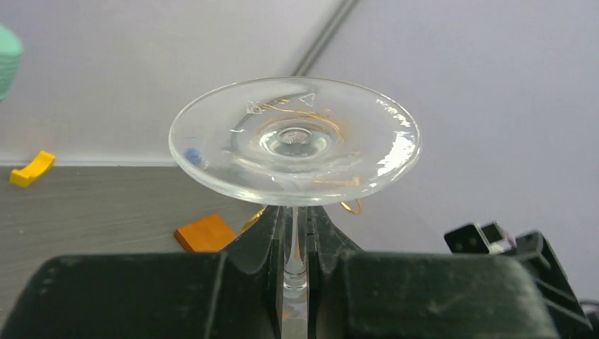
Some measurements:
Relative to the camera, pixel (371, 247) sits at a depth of 29.4 inches.
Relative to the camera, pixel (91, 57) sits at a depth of 20.3 inches.
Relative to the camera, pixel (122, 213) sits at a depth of 23.9 inches.
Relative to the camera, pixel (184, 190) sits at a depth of 30.0 inches.
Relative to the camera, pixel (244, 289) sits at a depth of 1.7 inches.
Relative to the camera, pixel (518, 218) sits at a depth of 22.8 inches.
